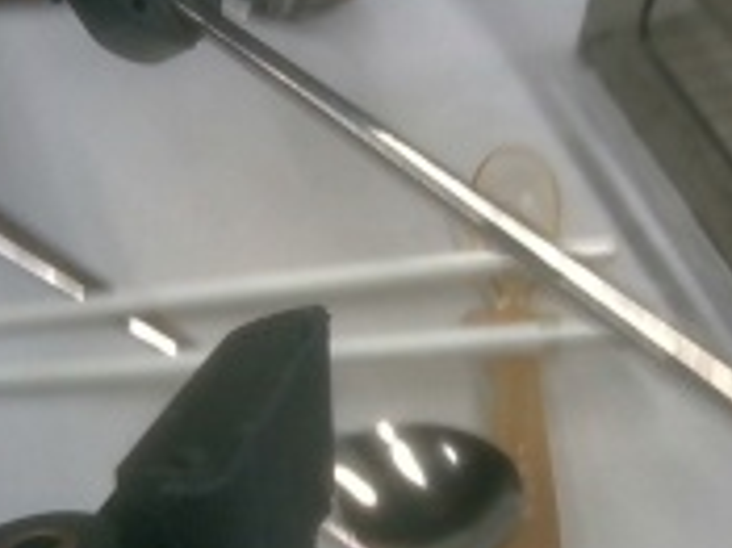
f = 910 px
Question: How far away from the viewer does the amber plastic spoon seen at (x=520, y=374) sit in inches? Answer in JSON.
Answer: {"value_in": 9.1}

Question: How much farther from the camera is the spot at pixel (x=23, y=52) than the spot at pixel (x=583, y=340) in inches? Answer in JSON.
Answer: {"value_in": 2.2}

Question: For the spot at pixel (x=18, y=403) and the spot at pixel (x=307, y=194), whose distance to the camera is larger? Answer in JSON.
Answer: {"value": "spot at pixel (x=307, y=194)"}

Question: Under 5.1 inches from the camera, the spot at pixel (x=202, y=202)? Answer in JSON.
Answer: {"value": false}

